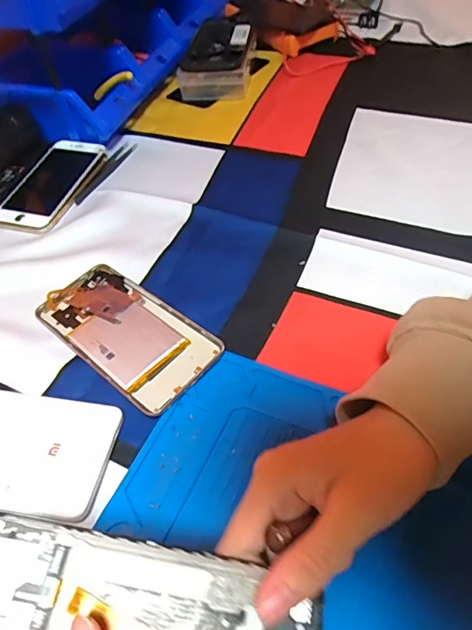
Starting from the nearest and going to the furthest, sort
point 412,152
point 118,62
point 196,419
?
point 196,419
point 412,152
point 118,62

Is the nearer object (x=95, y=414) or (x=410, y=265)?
(x=95, y=414)

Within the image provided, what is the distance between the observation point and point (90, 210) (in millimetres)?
465

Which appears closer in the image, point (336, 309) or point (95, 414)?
point (95, 414)

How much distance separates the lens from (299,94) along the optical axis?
0.591 meters

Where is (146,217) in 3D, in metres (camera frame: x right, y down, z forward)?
(-0.086, -0.093, 0.448)

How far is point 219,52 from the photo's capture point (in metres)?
0.589

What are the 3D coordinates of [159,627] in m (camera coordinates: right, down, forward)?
(-0.031, 0.124, 0.185)

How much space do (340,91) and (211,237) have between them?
29.6 cm

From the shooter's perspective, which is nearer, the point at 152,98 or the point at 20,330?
the point at 20,330

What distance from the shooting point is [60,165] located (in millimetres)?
581

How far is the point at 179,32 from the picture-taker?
642 millimetres

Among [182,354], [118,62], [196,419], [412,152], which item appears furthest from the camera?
[118,62]

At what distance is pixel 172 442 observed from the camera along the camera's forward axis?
0.300 metres

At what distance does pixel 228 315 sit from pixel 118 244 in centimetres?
13.8

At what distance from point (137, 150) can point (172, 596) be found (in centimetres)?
45.9

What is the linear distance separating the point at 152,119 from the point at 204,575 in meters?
0.525

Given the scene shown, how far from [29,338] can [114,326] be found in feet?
0.228

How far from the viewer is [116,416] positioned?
0.313 m

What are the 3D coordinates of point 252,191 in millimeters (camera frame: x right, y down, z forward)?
(17, -124, 466)

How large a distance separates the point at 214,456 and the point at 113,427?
0.232 feet

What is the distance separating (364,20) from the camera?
27.29 inches

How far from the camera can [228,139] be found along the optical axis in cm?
53.3
